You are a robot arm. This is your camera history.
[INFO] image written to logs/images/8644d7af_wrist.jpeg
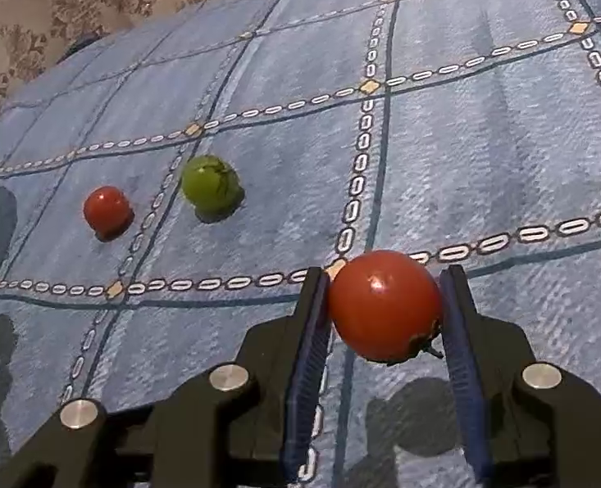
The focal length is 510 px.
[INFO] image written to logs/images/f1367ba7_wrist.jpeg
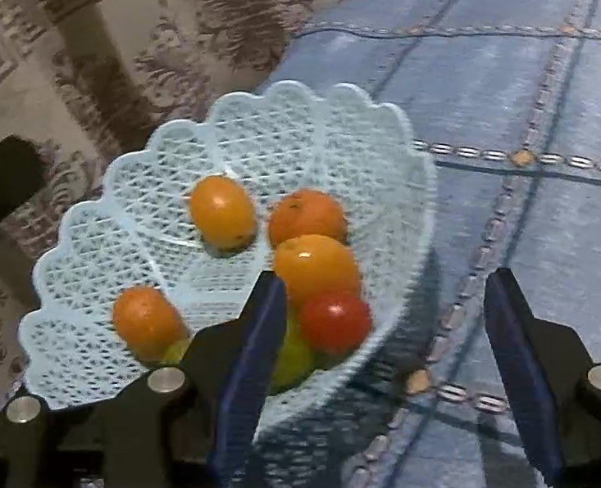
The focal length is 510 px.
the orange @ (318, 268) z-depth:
21 cm.
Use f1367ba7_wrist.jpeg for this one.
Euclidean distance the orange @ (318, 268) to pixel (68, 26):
30 cm.
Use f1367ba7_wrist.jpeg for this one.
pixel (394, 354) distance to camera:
21 cm.
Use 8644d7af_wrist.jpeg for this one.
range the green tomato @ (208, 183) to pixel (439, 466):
17 cm.
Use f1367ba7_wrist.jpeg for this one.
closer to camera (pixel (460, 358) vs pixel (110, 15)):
Pixel (460, 358).
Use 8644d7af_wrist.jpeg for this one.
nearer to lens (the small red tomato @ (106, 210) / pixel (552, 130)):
Pixel (552, 130).
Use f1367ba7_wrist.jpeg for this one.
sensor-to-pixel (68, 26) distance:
34 cm.
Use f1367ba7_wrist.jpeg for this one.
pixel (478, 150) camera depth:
26 cm.
